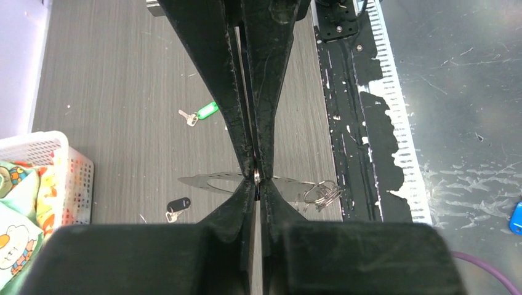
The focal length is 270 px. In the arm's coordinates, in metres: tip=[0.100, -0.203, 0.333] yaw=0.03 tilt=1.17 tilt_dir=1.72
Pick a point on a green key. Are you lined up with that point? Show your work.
Green key: pixel (209, 109)
Going straight down, the gripper lands at: (256, 180)
Error right in the picture ≈ -0.189 m
Error up in the picture ≈ 0.202 m
Picture right, in the arm's axes = (cos(yaw), sin(yaw)) = (cos(0.03), sin(0.03)) = (1.000, 0.030)
Picture up, in the arm's axes = (-sin(yaw), cos(yaw)) = (-0.030, 1.000)
Move = error right × picture right + error up × picture up = -0.189 × (1.000, 0.030) + 0.202 × (-0.030, 1.000) = (-0.195, 0.196) m
Target = tip + move = (0.100, -0.203) + (-0.195, 0.196) = (-0.095, -0.007) m
Distance to move = √((-0.195)² + 0.196²) = 0.276 m
Lined up (within 0.02 m)? 0.276 ≥ 0.02, so no
